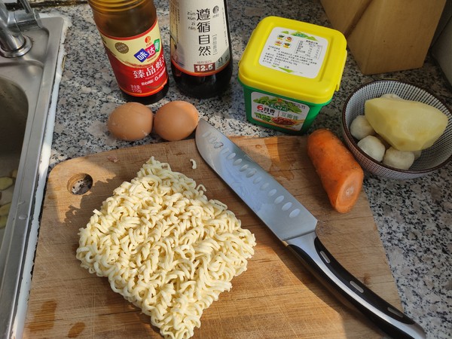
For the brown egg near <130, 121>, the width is 44 millimetres.
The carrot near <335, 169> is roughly 43 millimetres across.
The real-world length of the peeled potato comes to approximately 87 millimetres.
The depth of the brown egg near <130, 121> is 634 millimetres.
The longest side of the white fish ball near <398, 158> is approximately 32 millimetres.
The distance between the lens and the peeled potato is 582 millimetres.
